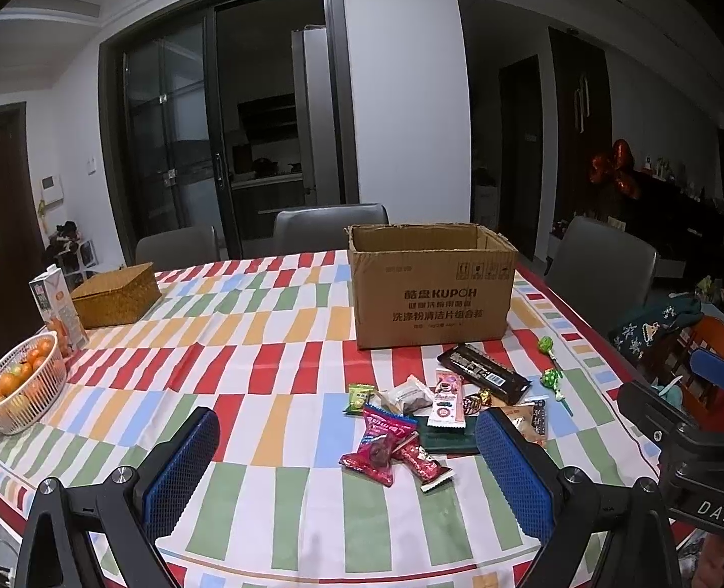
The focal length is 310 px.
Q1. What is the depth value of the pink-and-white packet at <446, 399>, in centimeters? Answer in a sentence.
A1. The distance between the lens and the pink-and-white packet at <446, 399> is 32.6 centimeters.

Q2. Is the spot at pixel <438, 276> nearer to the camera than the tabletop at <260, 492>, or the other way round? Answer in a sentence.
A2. Of the tabletop at <260, 492> and the spot at pixel <438, 276>, the one in front from the camera's view is the tabletop at <260, 492>.

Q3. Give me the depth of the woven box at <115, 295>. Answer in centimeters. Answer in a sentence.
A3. Seen from the camera, the woven box at <115, 295> lies at a depth of 53.7 centimeters.

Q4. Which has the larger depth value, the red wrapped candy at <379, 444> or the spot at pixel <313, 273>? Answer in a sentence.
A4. Ranking the red wrapped candy at <379, 444> and the spot at pixel <313, 273> by depth, the farther comes out as the spot at pixel <313, 273>.

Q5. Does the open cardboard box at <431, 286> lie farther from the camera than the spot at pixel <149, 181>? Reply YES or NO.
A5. NO

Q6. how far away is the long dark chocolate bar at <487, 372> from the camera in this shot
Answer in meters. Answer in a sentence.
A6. From the lens, the long dark chocolate bar at <487, 372> is about 0.375 meters away.

